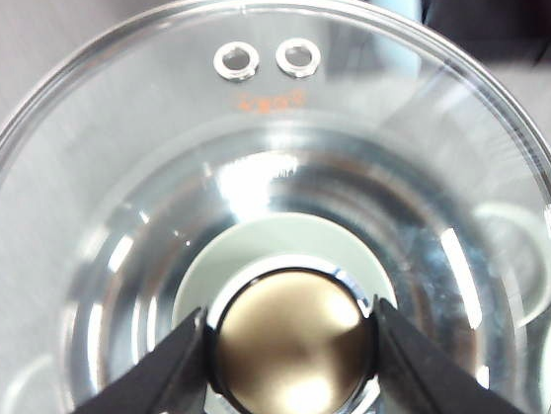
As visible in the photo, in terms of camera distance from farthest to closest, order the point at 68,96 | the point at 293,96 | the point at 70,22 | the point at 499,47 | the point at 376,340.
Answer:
1. the point at 70,22
2. the point at 499,47
3. the point at 293,96
4. the point at 68,96
5. the point at 376,340

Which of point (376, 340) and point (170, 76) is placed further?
point (170, 76)

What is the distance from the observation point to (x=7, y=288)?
18.1 centimetres

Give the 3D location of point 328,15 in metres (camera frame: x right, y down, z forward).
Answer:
(0.021, -0.075, 0.175)

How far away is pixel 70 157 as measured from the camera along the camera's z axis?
184 mm

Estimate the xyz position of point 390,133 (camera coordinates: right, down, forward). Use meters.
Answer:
(0.053, -0.034, 0.204)

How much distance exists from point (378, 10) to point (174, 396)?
0.15m

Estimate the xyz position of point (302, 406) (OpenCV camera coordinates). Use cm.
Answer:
(0.7, 4.9, 11.1)

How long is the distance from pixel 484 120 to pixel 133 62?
0.14 m

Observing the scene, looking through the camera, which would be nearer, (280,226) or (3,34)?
(280,226)

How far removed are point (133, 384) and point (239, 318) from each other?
3.3 cm

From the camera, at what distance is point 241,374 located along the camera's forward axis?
0.11m

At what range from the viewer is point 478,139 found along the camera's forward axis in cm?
18.8

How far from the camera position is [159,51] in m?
0.17

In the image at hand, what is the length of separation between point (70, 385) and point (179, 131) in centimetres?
11.8

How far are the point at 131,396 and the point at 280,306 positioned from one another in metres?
0.04

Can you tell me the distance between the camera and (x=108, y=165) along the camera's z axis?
0.636 ft

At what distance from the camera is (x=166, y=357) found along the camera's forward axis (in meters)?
0.10

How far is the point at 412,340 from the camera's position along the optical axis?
9.9 cm

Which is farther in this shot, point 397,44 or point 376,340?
point 397,44

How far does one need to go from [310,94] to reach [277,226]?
0.08 m

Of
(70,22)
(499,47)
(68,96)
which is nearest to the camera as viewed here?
(68,96)

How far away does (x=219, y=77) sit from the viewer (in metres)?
0.18
